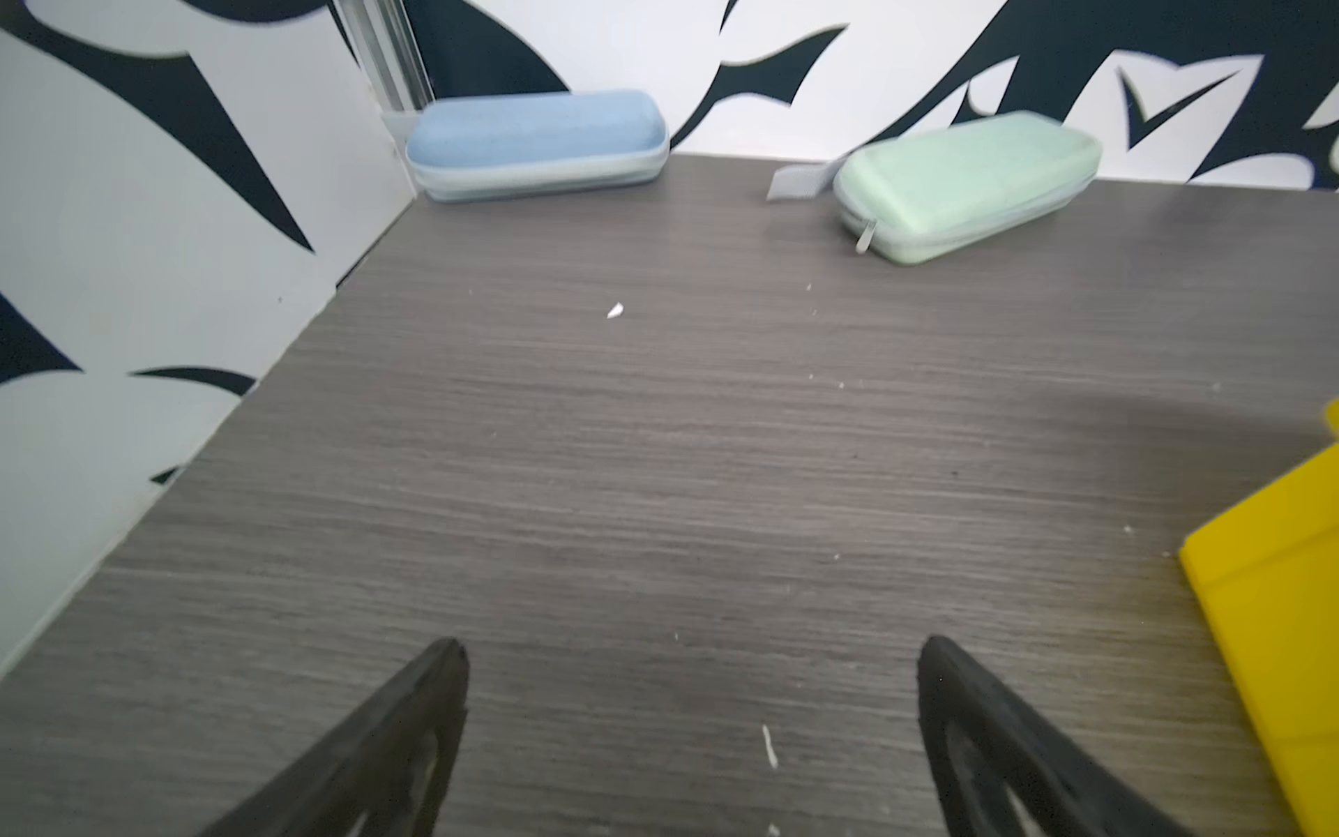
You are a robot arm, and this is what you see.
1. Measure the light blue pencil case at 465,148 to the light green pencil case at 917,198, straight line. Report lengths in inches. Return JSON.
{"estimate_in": 11.4}
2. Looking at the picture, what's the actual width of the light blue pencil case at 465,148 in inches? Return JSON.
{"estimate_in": 2.6}
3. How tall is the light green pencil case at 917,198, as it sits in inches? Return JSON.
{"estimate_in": 1.6}
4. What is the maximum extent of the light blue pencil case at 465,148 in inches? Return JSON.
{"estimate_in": 7.0}
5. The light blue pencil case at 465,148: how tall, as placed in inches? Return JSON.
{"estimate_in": 1.9}
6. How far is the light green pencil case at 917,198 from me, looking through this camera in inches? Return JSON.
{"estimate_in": 11.0}
